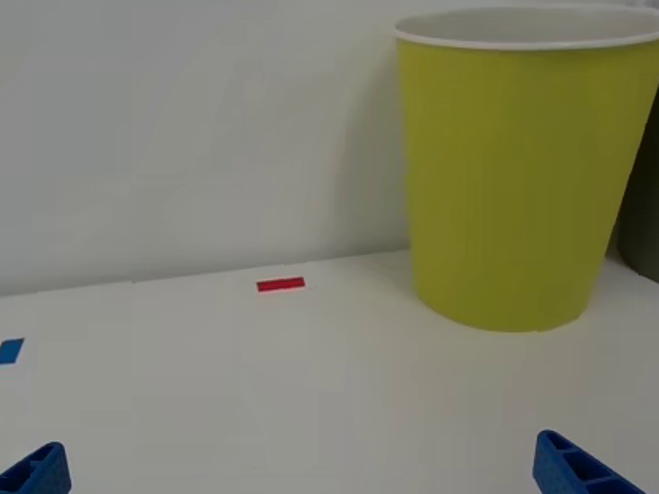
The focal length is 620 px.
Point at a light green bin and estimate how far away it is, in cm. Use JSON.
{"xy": [521, 181], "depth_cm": 43.3}
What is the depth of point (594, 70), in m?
0.381
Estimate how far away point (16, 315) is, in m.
0.581
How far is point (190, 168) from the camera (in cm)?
58.0
